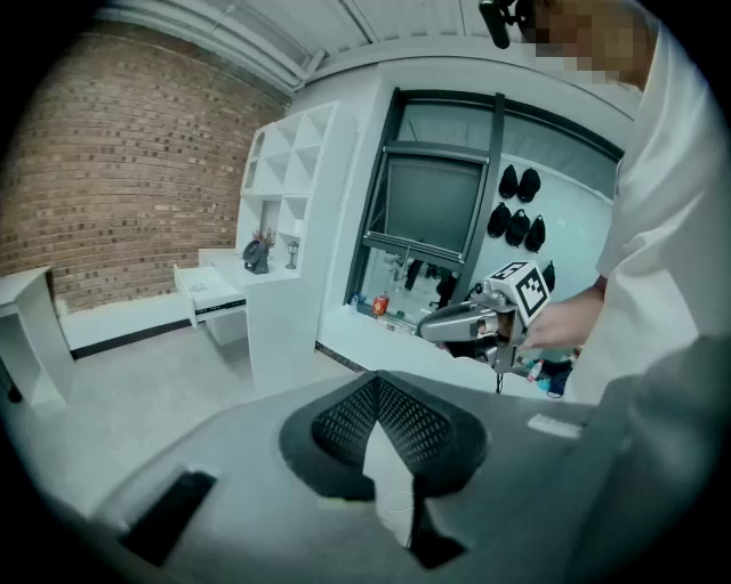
What's the distance to the spot at pixel x=344, y=224 from the camera position, in m? Number only.
1.26
distance from camera to the spot at pixel x=398, y=418, in m? Number only.
0.09
How far would I have to move to get from the spot at pixel x=402, y=348 to the spot at pixel x=334, y=197 in a straight line, in m? Number only.
1.19
Which object, the spot at pixel x=402, y=348 or the spot at pixel x=334, y=197, has more distance to the camera?
spot at pixel x=402, y=348
Could you estimate how far the spot at pixel x=361, y=286 is from the camera, in m? Number only.
1.69
Can you estimate how far the spot at pixel x=361, y=286 is from the spot at pixel x=344, y=224, in m? Number only.
0.65
